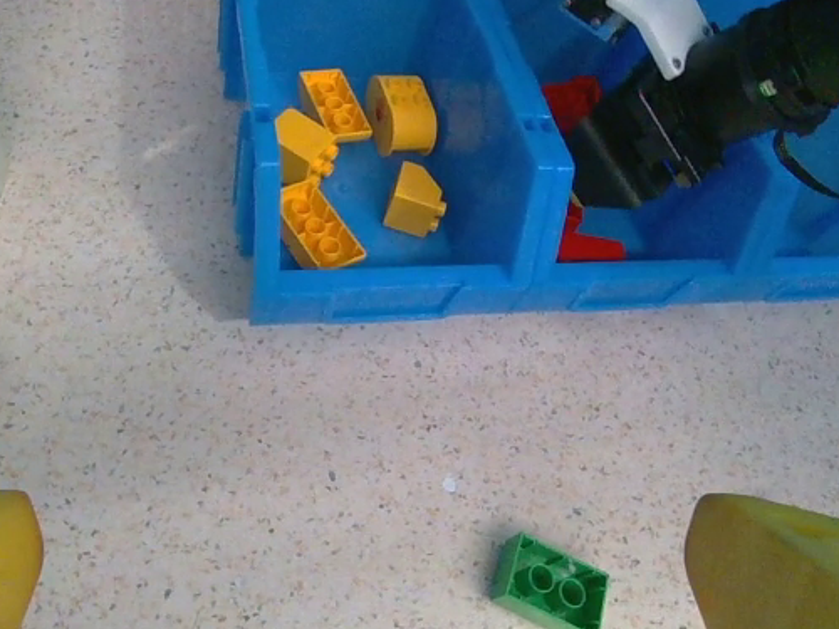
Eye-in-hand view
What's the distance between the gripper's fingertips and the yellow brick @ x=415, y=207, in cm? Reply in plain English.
The Euclidean distance from the gripper fingertips to the yellow brick @ x=415, y=207 is 32.9cm.
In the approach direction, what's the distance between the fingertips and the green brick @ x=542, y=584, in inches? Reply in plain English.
Moving straight along its axis, the tool tip reaches the level of the green brick @ x=542, y=584 after 5.8in.
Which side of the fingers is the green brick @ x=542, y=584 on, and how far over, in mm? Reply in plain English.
The left/right gap between the gripper fingers and the green brick @ x=542, y=584 measures 89mm right.
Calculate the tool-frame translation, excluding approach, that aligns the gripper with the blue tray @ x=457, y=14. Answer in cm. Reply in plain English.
In the gripper's own frame, pointing the fingers straight at the blue tray @ x=457, y=14 calls for a shift of 5.8cm right and 4.1cm up.
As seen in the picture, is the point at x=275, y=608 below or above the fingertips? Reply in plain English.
The point at x=275, y=608 appears below the fingertips in the picture.
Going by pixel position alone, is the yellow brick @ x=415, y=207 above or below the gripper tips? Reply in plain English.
The yellow brick @ x=415, y=207 appears above the gripper tips in the 2D image.
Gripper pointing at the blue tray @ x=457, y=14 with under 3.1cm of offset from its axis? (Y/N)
N.
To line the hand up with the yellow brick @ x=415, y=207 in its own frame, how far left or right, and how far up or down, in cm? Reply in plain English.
To line the gripper up with the yellow brick @ x=415, y=207 in its own frame, it should move 3.3cm right and 6.7cm down.
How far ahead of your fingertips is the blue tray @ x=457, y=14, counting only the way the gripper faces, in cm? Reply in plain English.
For the fingertips to be even with the blue tray @ x=457, y=14, the arm must advance 37.4cm.
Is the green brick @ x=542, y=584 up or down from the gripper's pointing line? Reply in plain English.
For pointing at the green brick @ x=542, y=584, the required vertical shift in the gripper's frame is down.
